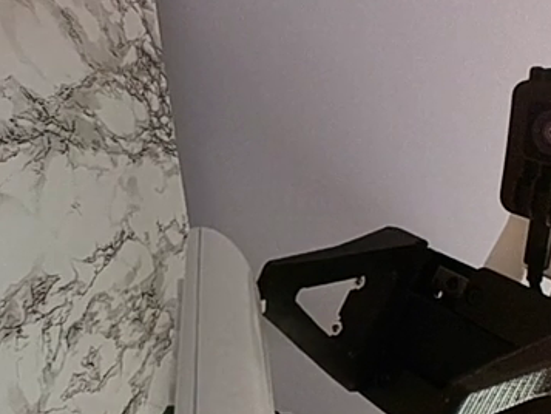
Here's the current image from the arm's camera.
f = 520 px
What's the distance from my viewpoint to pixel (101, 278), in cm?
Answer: 46.3 centimeters.
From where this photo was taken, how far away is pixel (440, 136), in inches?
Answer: 25.6 inches.
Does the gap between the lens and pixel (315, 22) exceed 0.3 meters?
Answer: Yes.
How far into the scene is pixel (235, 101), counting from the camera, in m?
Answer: 0.692 meters.
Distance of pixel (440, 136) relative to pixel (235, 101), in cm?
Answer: 27.4 centimeters.
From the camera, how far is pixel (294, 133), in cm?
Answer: 68.7 centimeters.
